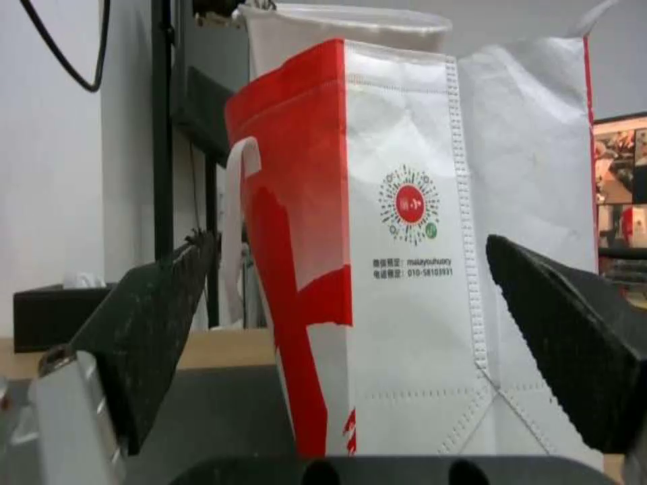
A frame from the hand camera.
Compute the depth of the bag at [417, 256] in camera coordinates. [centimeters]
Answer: 23.3 cm.
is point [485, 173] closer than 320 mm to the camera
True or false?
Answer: True.
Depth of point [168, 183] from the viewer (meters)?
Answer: 0.959 m.
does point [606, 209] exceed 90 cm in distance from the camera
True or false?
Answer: True.
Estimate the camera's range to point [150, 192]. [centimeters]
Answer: 104.9 cm.
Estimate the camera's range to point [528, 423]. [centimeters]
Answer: 23.3 cm.
